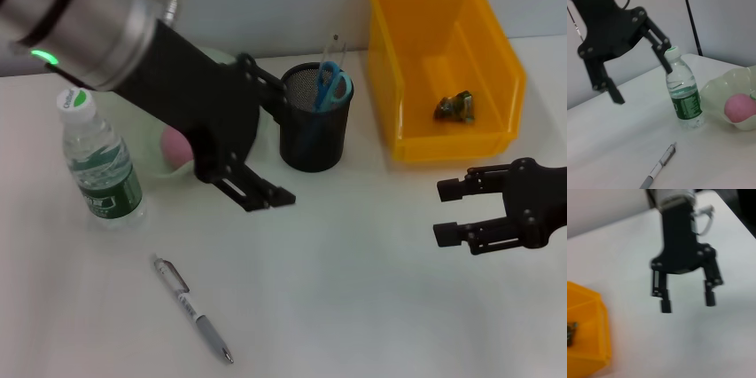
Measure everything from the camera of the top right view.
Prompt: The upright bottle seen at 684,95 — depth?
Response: approx. 47.5 cm

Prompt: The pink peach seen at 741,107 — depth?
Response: approx. 43.9 cm

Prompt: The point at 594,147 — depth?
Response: approx. 57.1 cm

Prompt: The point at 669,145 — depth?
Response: approx. 49.2 cm

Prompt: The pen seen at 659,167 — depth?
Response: approx. 43.7 cm

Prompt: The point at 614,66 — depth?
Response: approx. 87.2 cm

